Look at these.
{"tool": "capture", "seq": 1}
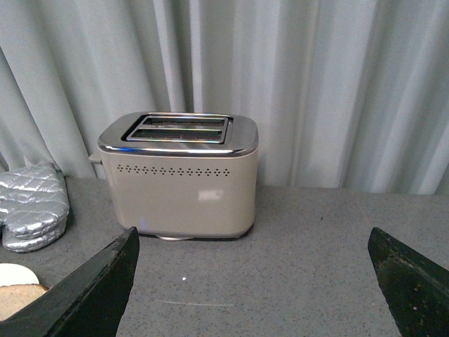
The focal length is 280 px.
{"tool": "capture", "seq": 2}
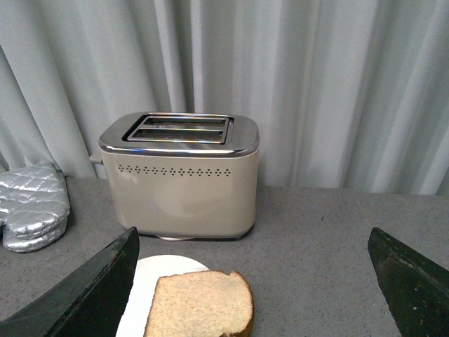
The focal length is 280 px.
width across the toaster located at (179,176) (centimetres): 23.4
